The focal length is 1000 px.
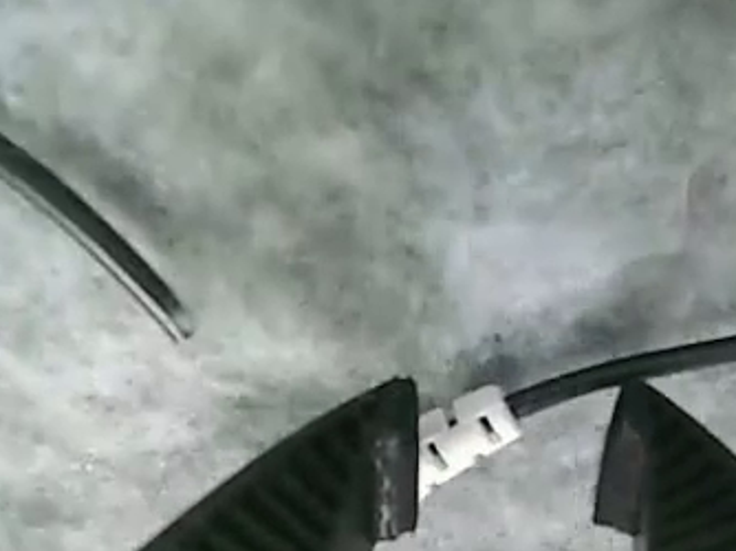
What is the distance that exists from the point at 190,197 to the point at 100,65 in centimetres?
1.8

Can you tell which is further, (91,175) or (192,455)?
(192,455)

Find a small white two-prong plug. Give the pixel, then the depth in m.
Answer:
(468, 433), 0.132 m

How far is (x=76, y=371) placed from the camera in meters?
0.131

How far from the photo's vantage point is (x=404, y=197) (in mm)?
113

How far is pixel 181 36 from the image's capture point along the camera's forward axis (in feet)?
0.329

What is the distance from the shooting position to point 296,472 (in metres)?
0.111

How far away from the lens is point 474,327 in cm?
12.5

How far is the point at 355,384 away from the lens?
0.132 m

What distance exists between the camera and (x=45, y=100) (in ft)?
0.345

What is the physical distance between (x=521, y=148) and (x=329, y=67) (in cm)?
2.3

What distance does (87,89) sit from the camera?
104mm

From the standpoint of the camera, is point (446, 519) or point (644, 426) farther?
point (446, 519)

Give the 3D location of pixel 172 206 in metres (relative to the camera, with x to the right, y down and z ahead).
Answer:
(-0.022, -0.008, 0.114)

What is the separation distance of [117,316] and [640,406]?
0.213 ft

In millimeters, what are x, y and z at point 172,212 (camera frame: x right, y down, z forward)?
(-22, -7, 114)

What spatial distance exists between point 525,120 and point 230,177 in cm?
3.3

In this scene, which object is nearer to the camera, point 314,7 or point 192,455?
point 314,7
